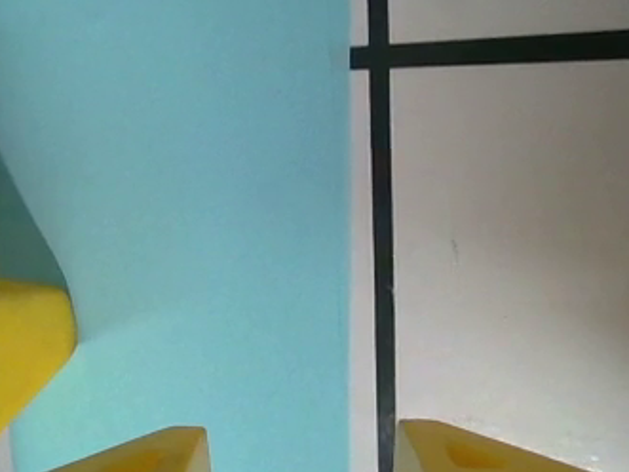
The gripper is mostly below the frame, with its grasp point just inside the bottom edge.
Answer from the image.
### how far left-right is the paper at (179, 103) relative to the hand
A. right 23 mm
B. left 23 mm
B

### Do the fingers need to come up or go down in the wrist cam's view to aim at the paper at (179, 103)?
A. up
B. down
A

